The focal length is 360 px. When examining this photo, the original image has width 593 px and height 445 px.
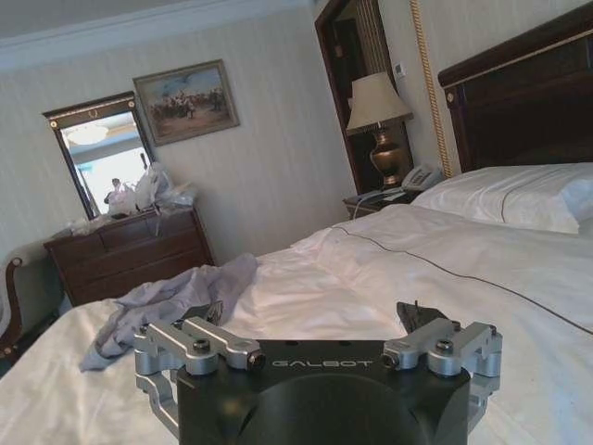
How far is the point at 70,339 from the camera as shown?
1206mm

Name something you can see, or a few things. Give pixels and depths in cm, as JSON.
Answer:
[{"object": "blue-grey garment", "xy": [162, 300], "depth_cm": 105.8}]

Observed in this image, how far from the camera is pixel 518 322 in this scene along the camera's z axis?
1.789 feet

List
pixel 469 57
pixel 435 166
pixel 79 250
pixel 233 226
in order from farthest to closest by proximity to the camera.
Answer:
pixel 233 226 → pixel 79 250 → pixel 435 166 → pixel 469 57

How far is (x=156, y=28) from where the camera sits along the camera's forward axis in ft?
10.39

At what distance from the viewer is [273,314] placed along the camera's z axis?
0.98m

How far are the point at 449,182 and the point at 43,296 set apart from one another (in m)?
3.07

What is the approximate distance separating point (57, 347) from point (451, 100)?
2017mm

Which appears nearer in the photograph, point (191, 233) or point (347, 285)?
point (347, 285)

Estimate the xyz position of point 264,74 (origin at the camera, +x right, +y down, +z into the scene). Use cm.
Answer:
(-26.3, -142.2, 341.8)

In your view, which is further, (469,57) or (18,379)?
(469,57)

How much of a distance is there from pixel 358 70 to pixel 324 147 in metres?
0.78

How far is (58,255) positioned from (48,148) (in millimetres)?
1001

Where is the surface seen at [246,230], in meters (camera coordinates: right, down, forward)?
(-0.446, 0.052, 3.570)

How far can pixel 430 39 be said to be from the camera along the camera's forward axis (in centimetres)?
197.7

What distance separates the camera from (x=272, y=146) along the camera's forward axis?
352.2cm

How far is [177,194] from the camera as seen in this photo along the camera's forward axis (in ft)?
9.61

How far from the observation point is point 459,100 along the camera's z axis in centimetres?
182.5
